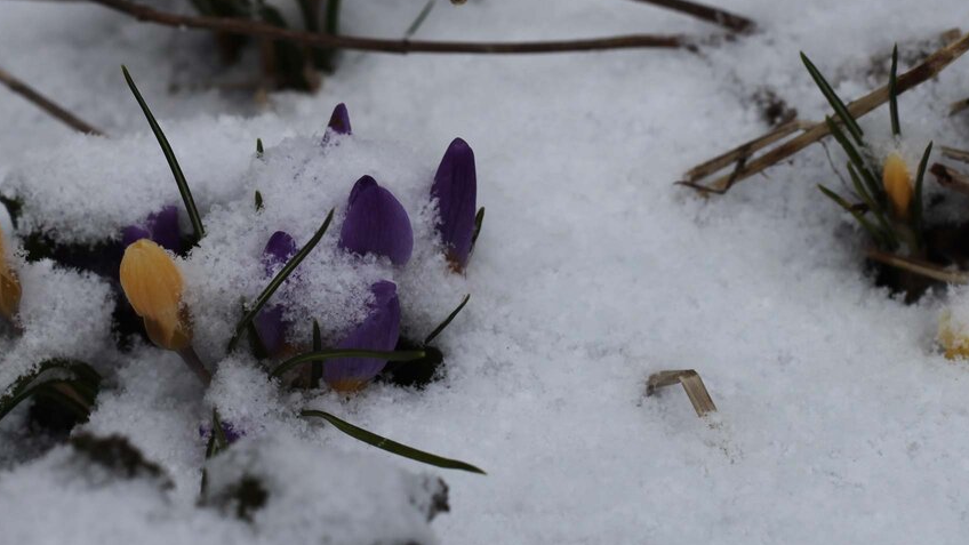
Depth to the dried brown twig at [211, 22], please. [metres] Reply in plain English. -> In this image, the depth of the dried brown twig at [211, 22] is roughly 0.479 m.
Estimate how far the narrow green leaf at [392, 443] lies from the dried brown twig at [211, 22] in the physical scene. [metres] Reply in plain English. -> The dried brown twig at [211, 22] and the narrow green leaf at [392, 443] are 0.167 m apart.
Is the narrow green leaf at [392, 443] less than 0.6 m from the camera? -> Yep.
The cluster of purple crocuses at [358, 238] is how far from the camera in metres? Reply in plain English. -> The picture puts the cluster of purple crocuses at [358, 238] at a depth of 0.397 m.
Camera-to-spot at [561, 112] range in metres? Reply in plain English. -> The spot at [561, 112] lies at roughly 0.490 m from the camera.
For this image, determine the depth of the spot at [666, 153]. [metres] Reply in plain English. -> Along the camera's viewing axis, the spot at [666, 153] is 0.474 m out.
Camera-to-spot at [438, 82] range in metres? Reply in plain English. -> The picture puts the spot at [438, 82] at a depth of 0.505 m.
